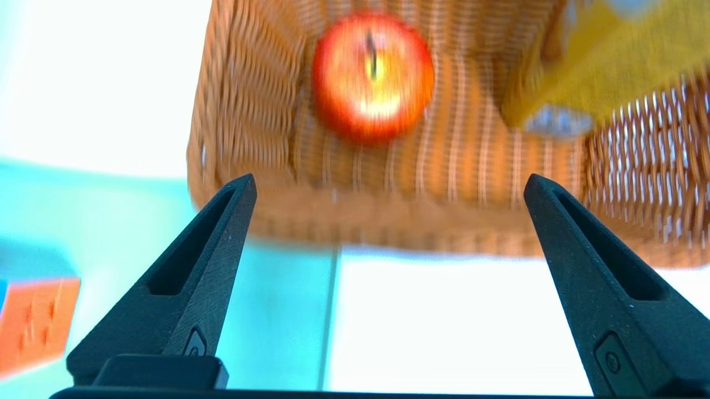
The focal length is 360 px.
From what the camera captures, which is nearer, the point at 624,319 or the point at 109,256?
the point at 624,319

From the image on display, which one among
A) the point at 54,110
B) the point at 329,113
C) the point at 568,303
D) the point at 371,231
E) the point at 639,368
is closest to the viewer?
the point at 639,368

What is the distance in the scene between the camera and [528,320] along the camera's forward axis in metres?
0.260

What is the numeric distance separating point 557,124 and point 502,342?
0.158 metres

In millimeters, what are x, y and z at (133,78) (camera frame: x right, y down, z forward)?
(-181, -100, 288)

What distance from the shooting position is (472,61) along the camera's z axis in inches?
11.09

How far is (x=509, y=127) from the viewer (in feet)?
0.890

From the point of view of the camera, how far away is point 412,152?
27.1 centimetres

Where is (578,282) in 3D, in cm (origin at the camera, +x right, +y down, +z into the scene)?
(5.4, 2.0, 8.8)

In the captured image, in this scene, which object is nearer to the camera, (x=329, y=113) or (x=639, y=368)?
(x=639, y=368)

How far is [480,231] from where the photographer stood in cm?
18.5

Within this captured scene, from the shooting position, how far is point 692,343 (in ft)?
0.208

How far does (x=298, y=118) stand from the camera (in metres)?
0.271

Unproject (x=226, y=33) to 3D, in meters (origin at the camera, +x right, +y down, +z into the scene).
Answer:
(-0.073, -0.093, 0.198)

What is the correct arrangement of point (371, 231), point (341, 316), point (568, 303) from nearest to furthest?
point (568, 303)
point (371, 231)
point (341, 316)

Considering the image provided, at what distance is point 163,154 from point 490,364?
290mm

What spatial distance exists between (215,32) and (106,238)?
6.96 inches

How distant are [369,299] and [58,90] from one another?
29.7cm

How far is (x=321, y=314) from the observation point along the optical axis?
258mm

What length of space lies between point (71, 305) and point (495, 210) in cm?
30.6

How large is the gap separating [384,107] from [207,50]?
0.101m

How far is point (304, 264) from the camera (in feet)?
0.864

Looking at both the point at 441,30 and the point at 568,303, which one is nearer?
the point at 568,303
